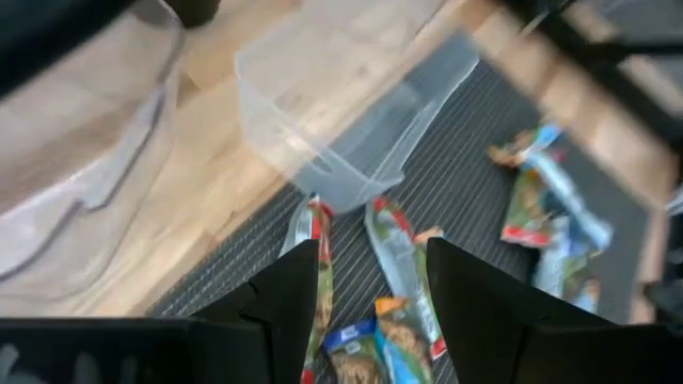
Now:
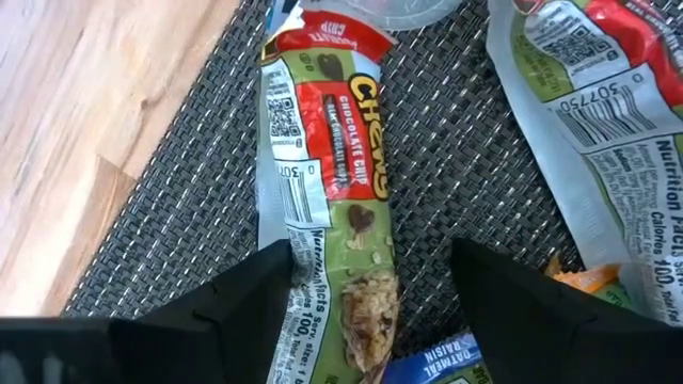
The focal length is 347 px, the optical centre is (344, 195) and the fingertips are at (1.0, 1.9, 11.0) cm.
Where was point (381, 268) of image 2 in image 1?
[330, 284]
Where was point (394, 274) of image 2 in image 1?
[334, 289]
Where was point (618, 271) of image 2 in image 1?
[405, 303]
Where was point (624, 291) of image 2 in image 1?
[409, 309]
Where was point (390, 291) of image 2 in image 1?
[329, 298]
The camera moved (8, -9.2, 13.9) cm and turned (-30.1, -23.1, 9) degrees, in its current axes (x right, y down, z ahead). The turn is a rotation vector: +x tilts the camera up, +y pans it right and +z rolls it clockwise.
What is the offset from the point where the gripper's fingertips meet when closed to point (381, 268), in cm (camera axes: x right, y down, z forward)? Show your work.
Match in image 1: (330, 284)
Lens distortion: small
Without the rotation = (330, 284) rotated by (30.1, 23.1, -9) degrees = (479, 84)
Shift in y = 84 - 268 = -184 px
Pixels from centre = 84 - 195 = -111 px
Depth = (focal length · move down - pixels from centre · move ahead) / shift = (347 · (-9.2) - (-111) · 13.9) / (-184) = (-3192.4 - (-1542.9)) / (-184) = -1649.5 / (-184) = 9.0 cm
Right of the camera = (x - centre x) · depth / focal length = (381 - 344) · 9.0 / 347 = 1.0 cm
Down from the camera = (y - centre y) · depth / focal length = (268 - 195) · 9.0 / 347 = 1.9 cm
From the fingertips = (right, down, depth) - fingertips = (1.0, 1.9, 9.0) - (1.0, 1.9, 11.0) = (0.0, 0.0, -2.0) cm
Would closing now pinch that exact spot? yes
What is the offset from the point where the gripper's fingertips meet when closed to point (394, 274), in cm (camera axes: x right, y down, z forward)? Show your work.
Match in image 1: (334, 289)
Lens distortion: small
Without the rotation = (334, 289) rotated by (30.1, 23.1, -9) degrees = (484, 89)
Shift in y = 89 - 274 = -185 px
Pixels from centre = 89 - 195 = -106 px
Depth = (focal length · move down - pixels from centre · move ahead) / shift = (347 · (-9.2) - (-106) · 13.9) / (-185) = (-3192.4 - (-1473.4)) / (-185) = -1719 / (-185) = 9.3 cm
Right of the camera = (x - centre x) · depth / focal length = (394 - 344) · 9.3 / 347 = 1.3 cm
Down from the camera = (y - centre y) · depth / focal length = (274 - 195) · 9.3 / 347 = 2.1 cm
From the fingertips = (right, down, depth) - fingertips = (1.3, 2.1, 9.3) - (1.0, 1.9, 11.0) = (0.3, 0.2, -1.7) cm
Would closing now pinch that exact spot? yes
